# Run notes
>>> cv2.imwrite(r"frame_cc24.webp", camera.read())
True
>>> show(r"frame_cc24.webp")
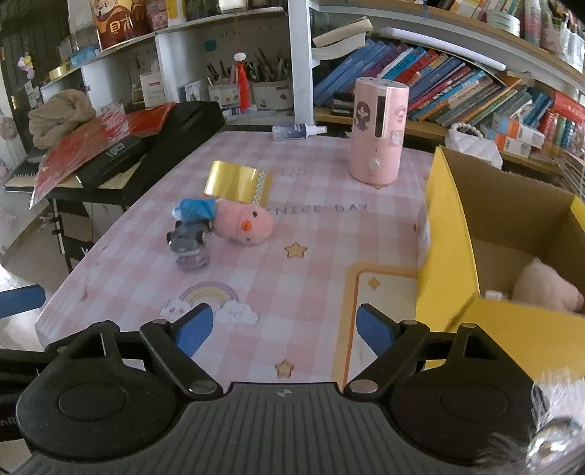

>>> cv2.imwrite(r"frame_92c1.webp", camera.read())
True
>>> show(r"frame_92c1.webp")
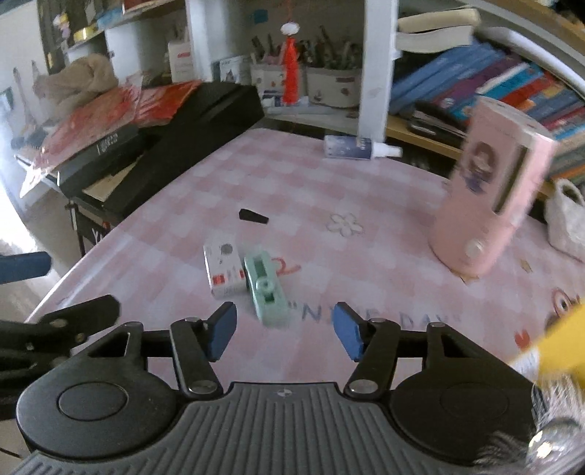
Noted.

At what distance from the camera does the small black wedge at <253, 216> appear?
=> 0.296 m
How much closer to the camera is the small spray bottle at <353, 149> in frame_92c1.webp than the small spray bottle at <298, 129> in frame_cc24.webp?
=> 0.178 m
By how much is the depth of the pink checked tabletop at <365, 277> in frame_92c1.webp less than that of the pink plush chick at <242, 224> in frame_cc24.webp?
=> 0.062 m
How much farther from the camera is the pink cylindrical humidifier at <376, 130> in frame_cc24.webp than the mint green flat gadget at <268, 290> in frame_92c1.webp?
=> 0.138 m
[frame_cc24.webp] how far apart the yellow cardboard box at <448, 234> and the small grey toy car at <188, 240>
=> 0.248 m
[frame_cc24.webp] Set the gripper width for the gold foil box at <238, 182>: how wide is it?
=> 0.042 m
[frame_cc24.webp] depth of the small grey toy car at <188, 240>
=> 0.275 m
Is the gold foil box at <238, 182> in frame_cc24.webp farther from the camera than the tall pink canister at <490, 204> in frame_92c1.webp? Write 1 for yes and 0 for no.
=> 1
